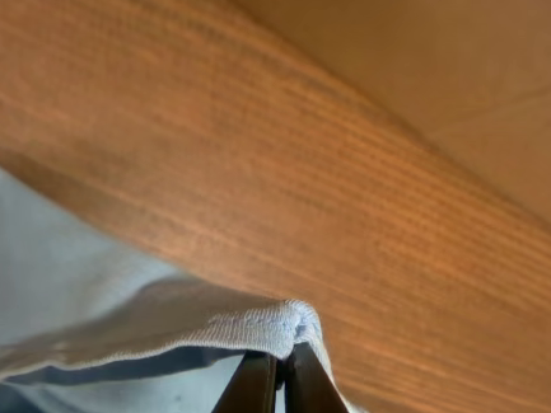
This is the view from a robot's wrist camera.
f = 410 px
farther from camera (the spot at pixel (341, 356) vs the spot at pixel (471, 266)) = spot at pixel (471, 266)
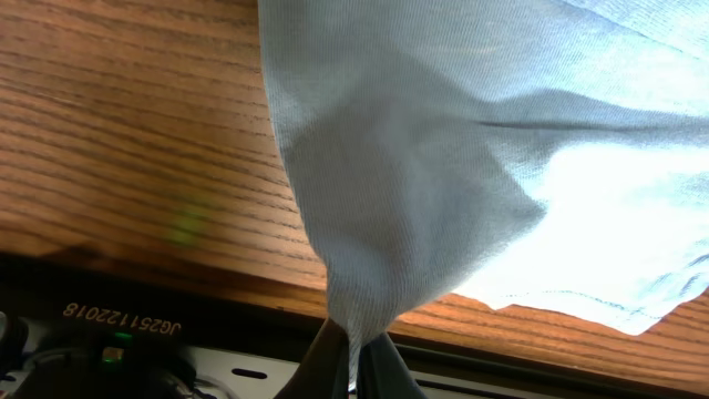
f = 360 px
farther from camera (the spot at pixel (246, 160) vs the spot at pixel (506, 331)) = spot at pixel (506, 331)
